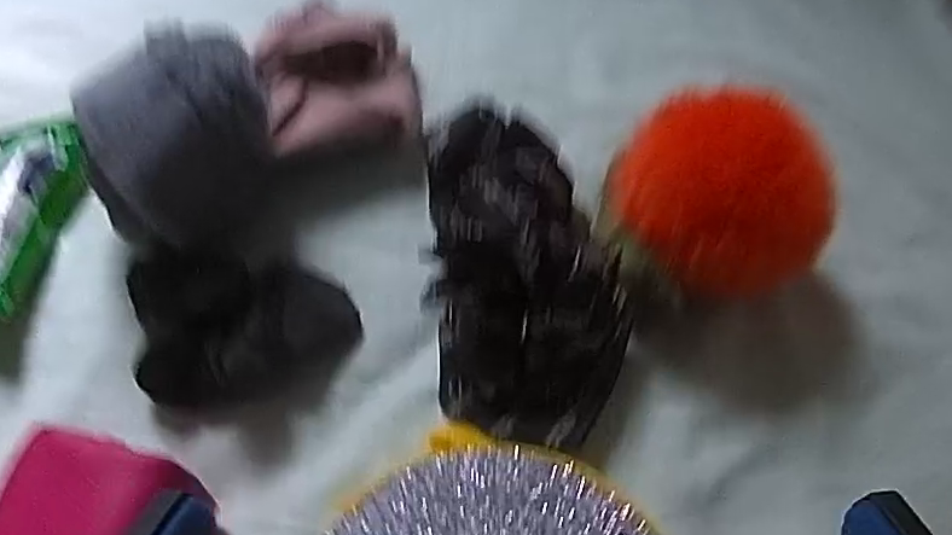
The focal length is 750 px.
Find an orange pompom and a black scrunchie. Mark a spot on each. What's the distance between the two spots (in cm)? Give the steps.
Orange pompom: at (719, 186), depth ≈ 20.7 cm
Black scrunchie: at (532, 295), depth ≈ 20.9 cm
Offset across the image ≈ 6.2 cm
Depth offset = 20.9 - 20.7 = 0.2 cm
Straight-line distance = sqrt(offset across the image^2 + depth offset^2) = sqrt(6.2^2 + 0.2^2) = 6.2 cm
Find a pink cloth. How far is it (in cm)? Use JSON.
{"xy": [337, 76], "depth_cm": 27.6}
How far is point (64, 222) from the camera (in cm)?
26.6
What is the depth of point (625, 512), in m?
0.194
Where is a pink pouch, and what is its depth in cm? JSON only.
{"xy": [75, 490], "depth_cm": 16.9}
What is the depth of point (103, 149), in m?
0.214
